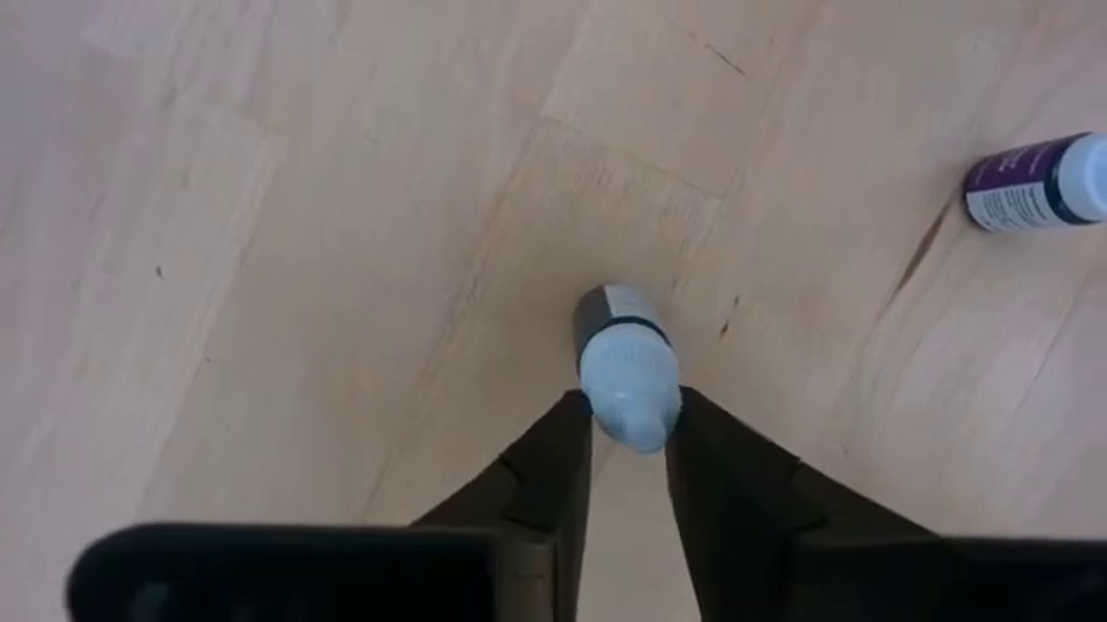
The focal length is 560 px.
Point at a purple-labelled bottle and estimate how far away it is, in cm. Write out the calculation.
Pixel: (1031, 184)
Opposite edges: (1032, 145), (1039, 228)
Apparent size = √((1039 − 1032)² + (228 − 145)²) = 83 px
Real size ≈ 1.8 cm
Depth = focal length × real size ÷ apparent size = 560 × 1.8 ÷ 83 = 12.1 cm
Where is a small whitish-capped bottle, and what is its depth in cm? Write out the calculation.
Pixel: (623, 367)
Opposite edges: (578, 373), (677, 364)
Apparent size = √((677 − 578)² + (373 − 364)²) = 99 px
Real size ≈ 1.6 cm
Depth = focal length × real size ÷ apparent size = 560 × 1.6 ÷ 99 = 9.1 cm
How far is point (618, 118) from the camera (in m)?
0.127
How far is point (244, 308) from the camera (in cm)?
12.0
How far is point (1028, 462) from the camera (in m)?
0.147
